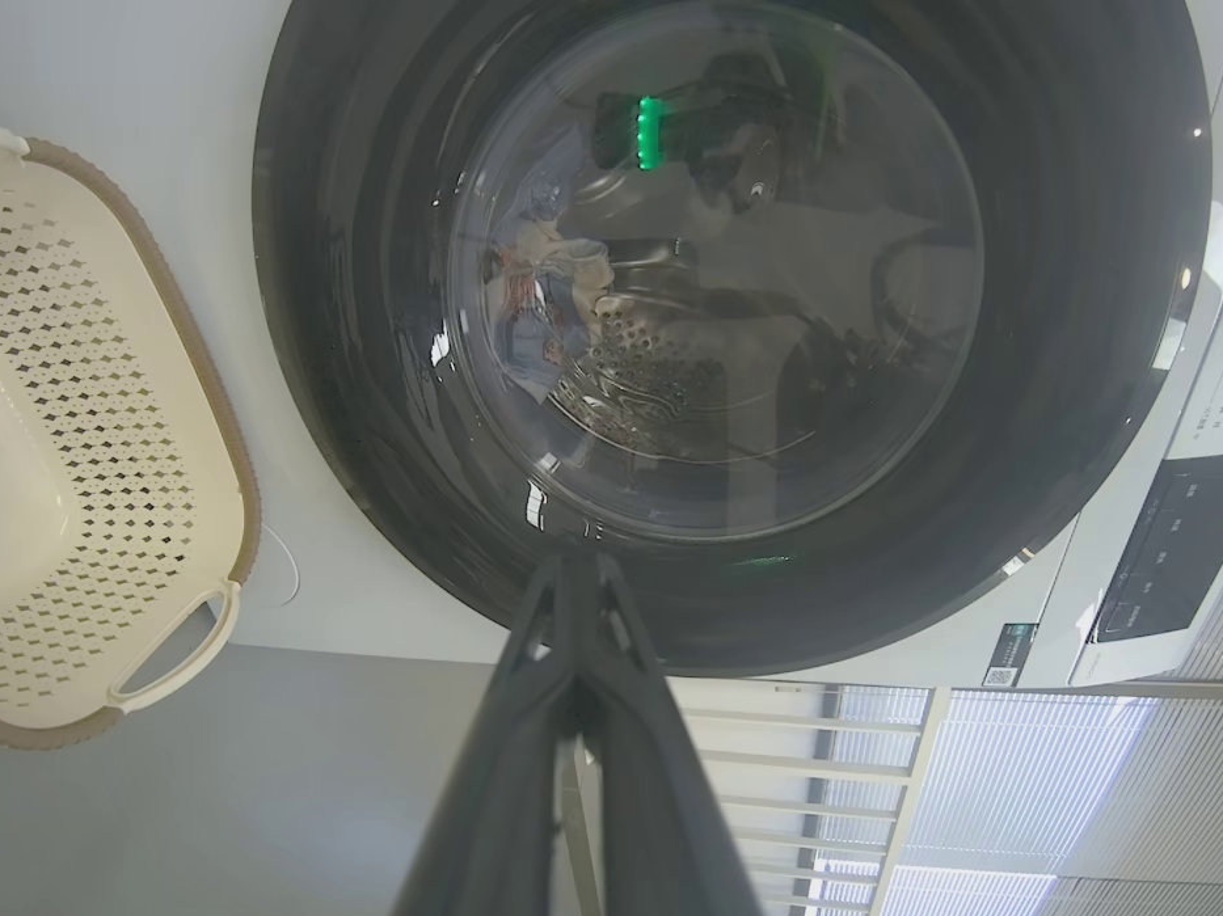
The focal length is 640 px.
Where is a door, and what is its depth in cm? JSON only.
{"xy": [346, 392], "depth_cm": 36.2}
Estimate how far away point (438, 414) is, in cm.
38.0
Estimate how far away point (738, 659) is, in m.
0.404
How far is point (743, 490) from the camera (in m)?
0.400
